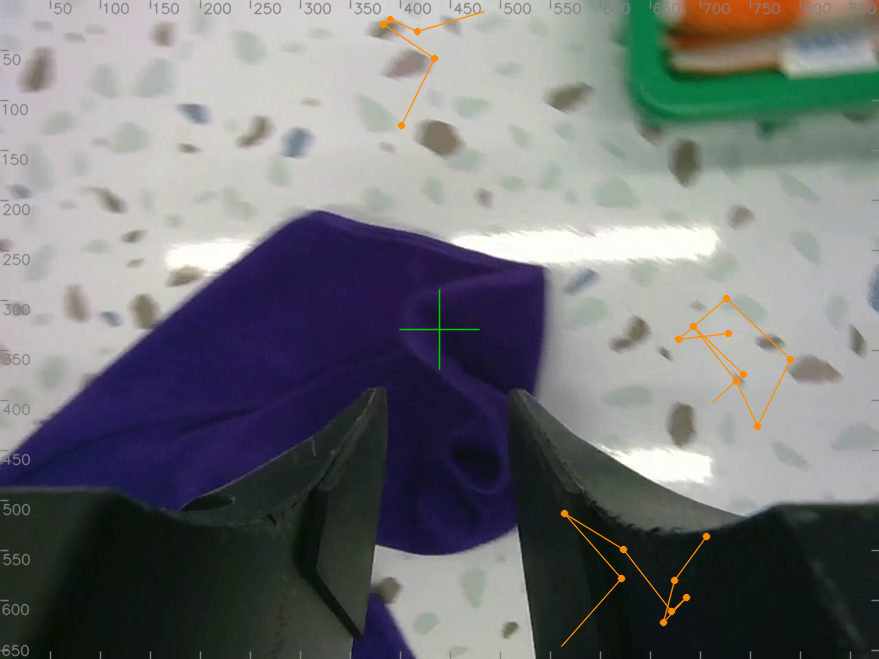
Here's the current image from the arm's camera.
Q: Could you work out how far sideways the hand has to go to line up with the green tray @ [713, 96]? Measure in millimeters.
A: right by 90 millimetres
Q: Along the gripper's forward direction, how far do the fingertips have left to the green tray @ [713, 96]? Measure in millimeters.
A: 96 millimetres
